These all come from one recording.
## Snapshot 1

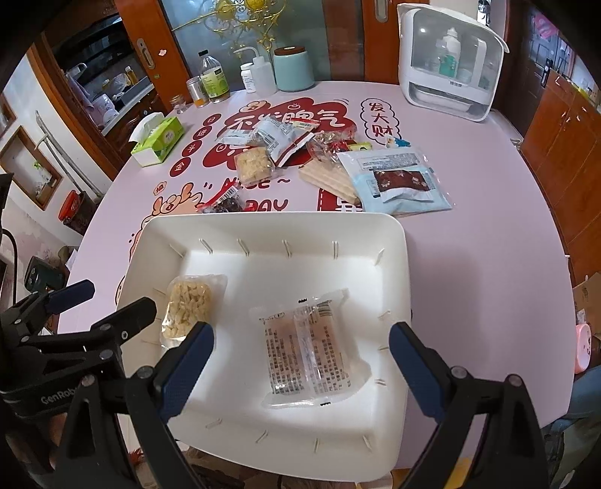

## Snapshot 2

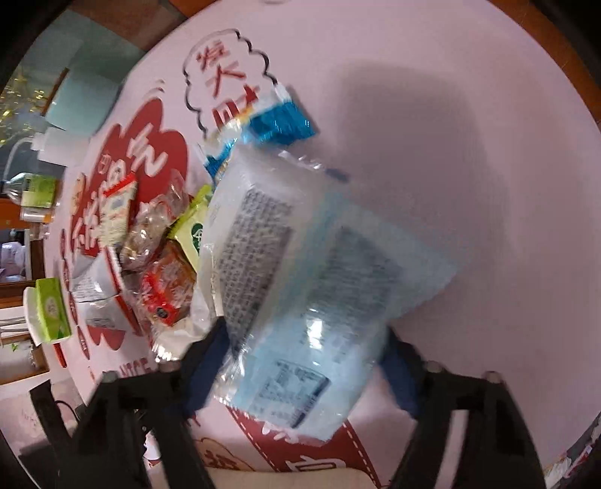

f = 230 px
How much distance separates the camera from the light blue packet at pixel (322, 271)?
roughly 8.8 cm
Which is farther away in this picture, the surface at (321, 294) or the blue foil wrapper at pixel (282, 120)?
the blue foil wrapper at pixel (282, 120)
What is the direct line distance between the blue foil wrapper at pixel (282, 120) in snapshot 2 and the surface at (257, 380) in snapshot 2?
roughly 14.9 cm
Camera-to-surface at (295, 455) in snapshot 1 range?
roughly 15.8 cm
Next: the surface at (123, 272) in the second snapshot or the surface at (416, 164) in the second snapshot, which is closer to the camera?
the surface at (416, 164) in the second snapshot
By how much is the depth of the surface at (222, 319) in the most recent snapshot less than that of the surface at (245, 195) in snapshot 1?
26.4 cm
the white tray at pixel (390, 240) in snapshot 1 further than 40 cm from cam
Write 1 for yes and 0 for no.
0
